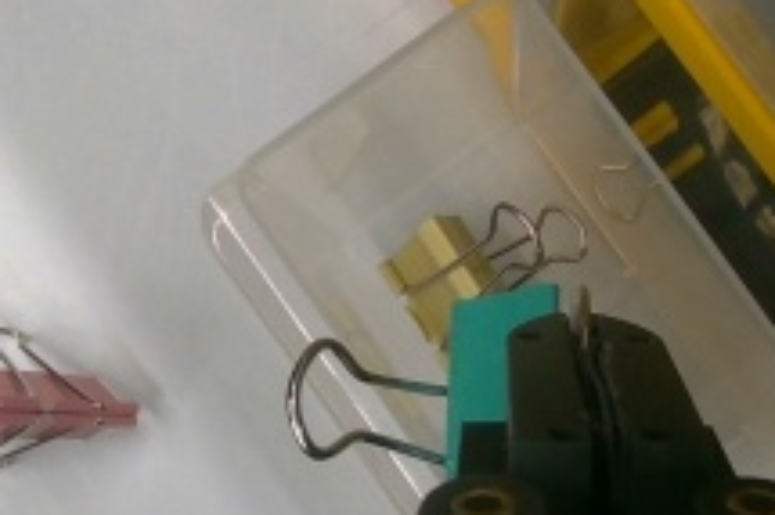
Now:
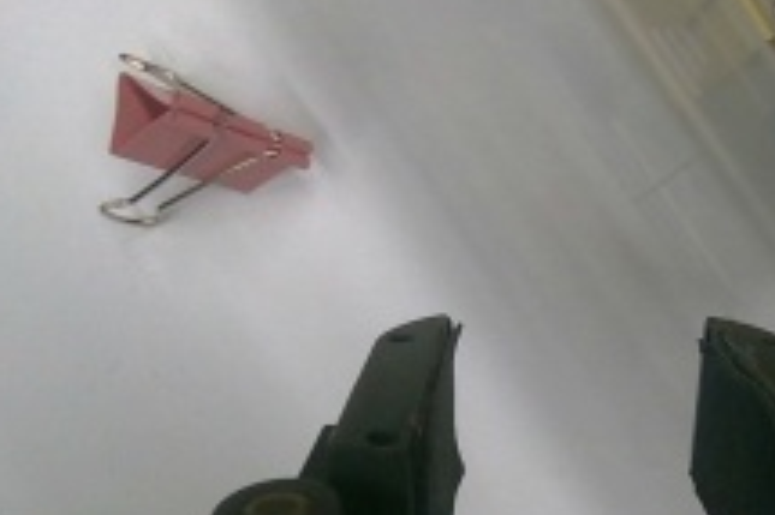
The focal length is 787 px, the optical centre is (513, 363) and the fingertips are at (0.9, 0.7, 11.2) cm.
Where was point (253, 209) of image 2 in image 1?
[91, 452]
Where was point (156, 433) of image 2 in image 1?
out of view
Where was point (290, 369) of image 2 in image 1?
out of view
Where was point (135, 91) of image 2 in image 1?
out of view
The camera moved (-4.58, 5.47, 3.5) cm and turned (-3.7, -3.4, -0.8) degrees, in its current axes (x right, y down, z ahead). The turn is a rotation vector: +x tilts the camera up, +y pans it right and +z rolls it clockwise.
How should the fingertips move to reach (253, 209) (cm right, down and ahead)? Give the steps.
In image 1: (91, 452)
Lens distortion: small
Corrected for the turn = (91, 452) rotated by (3.7, 3.4, 0.8) degrees = (150, 394)
Shift in y = 394 - 209 = 185 px
Pixels from centre = 394 - 363 = 31 px
Depth = (focal length * move down - pixels from centre * move ahead) / shift = (787 * 5.47 - 31 * 3.5) / 185 = (4304.89 - 108.5) / 185 = 4196.39 / 185 = 22.7 cm
Right of the camera = (x - centre x) * depth / focal length = (253 - 513) * 22.7 / 787 = -7.5 cm
Down from the camera = (y - centre y) * depth / focal length = (209 - 363) * 22.7 / 787 = -4.4 cm
From the fingertips = (right, down, depth) - fingertips = (-7.5, -4.4, 22.7) - (0.9, 0.7, 11.2) = (-8.4, -5.1, 11.5) cm
Would the fingertips close on that exact spot? no
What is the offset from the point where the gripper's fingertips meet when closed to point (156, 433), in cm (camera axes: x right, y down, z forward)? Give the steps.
In image 1: out of view, so can't triangulate
Depth: about 22.7 cm
Right of the camera = (x - centre x) * depth / focal length = (156 - 513) * 22.7 / 787 = -10.3 cm
Down from the camera = (y - centre y) * depth / focal length = (433 - 363) * 22.7 / 787 = 2.0 cm
From the fingertips = (right, down, depth) - fingertips = (-10.3, 2.0, 22.7) - (0.9, 0.7, 11.2) = (-11.2, 1.3, 11.5) cm
Would the fingertips close on that exact spot? no
